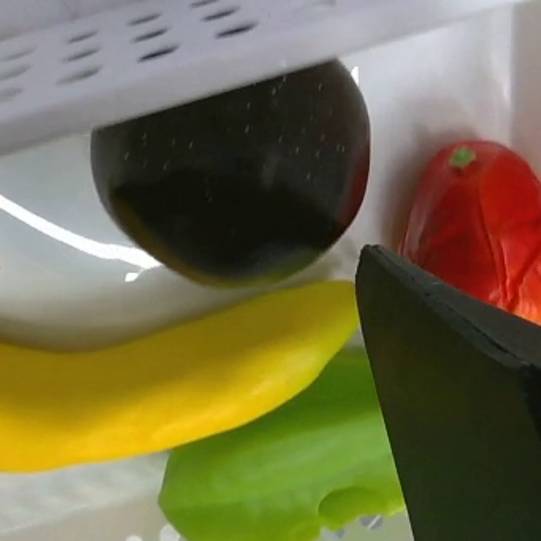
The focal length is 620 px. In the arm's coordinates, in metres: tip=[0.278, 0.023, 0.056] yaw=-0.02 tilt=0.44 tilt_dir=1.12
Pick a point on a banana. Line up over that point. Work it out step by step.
Banana: pixel (161, 378)
Where the gripper would land: (169, 260)
Error right in the image: about -0.002 m
Error up in the image: about -0.053 m
Image right, in the arm's axes = (cos(yaw), sin(yaw)) = (cos(-0.02), sin(-0.02)) = (1.000, -0.020)
Image up, in the arm's axes = (-sin(yaw), cos(yaw)) = (0.020, 1.000)
Move = error right * image right + error up * image up = -0.002 * (1.000, -0.020) + (-0.053) * (0.020, 1.000) = (-0.003, -0.053) m
Target = tip + move = (0.278, 0.023) + (-0.003, -0.053) = (0.275, -0.030) m
Length of the move = sqrt((-0.003)^2 + (-0.053)^2) = 0.053 m
Already lined up (within 0.02 m)? 0.053 >= 0.02, so no
